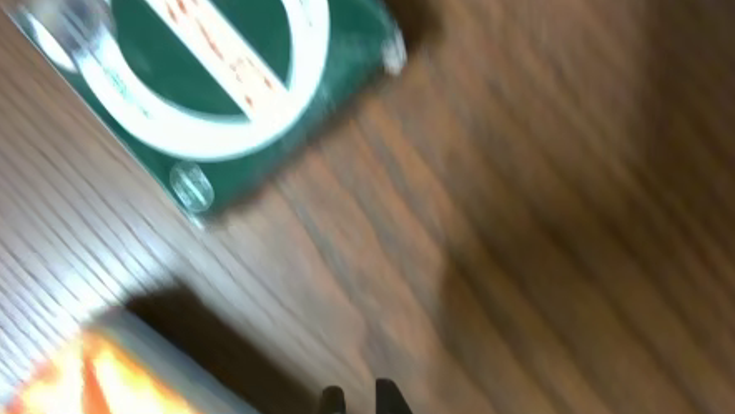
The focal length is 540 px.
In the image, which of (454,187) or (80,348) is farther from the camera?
(454,187)

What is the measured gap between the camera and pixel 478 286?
0.145 meters

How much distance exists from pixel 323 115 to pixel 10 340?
11.1 centimetres

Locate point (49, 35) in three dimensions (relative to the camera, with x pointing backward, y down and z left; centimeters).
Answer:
(-11.6, -3.8, 7.0)

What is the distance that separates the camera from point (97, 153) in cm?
14.3

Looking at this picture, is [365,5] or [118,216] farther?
[118,216]

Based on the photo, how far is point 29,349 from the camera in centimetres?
14.6

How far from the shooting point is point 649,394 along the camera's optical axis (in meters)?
0.147

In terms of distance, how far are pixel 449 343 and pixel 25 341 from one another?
11.8cm

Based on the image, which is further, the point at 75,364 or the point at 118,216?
the point at 118,216

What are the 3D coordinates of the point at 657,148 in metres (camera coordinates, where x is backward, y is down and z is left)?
(-0.143, -0.015, -0.075)

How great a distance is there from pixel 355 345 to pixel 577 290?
61mm

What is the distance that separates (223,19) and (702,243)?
0.433ft

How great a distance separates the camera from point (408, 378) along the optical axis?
0.480ft

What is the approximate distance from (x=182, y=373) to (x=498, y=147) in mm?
100

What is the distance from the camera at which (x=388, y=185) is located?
0.143 m

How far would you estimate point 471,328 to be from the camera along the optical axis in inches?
5.73

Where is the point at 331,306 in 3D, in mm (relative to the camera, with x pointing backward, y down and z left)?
(-145, 27, 10)

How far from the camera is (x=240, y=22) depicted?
117 mm

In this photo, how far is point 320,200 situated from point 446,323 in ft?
0.156

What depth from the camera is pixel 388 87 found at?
0.466 feet
